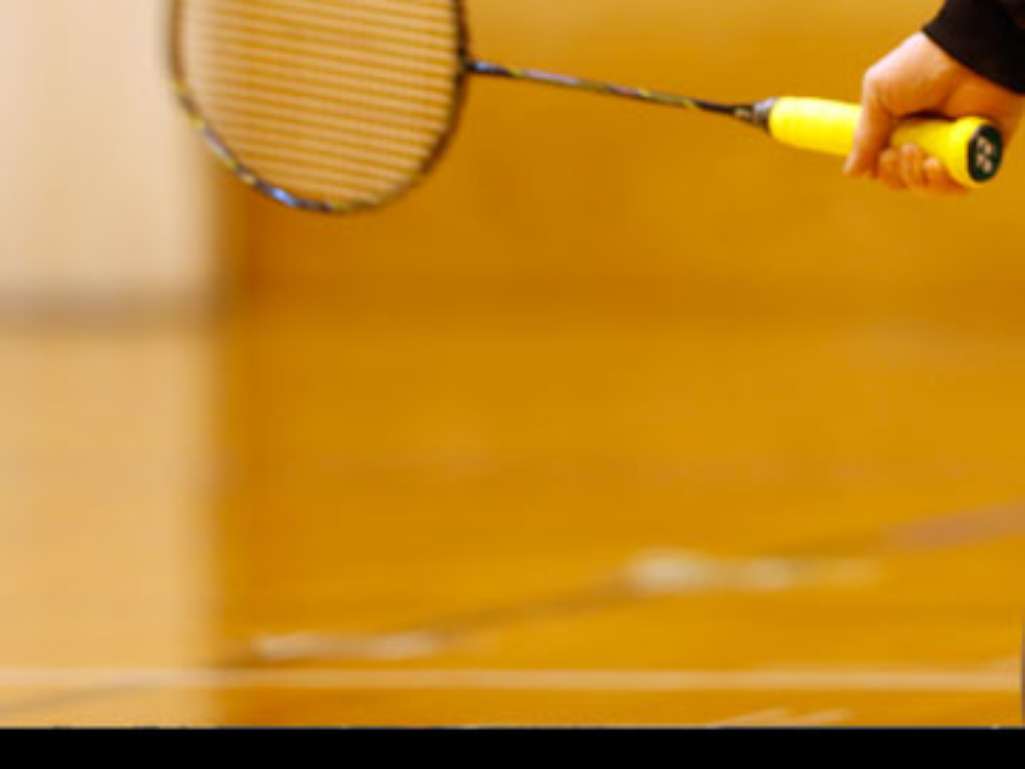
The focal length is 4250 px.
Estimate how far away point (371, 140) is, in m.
3.88
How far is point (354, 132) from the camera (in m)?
3.95
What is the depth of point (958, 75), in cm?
308.6
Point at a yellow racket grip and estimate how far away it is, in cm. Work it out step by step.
Pixel: (921, 132)
Endpoints: (764, 115), (1000, 152)
Span in pixels = sqrt((1000 - 764)**2 + (152 - 115)**2) = 239 px
Actual span ~ 17.4 cm
Depth = focal length * actual span / span in pixels = 4250 * 17.4 / 239 = 309.4 cm
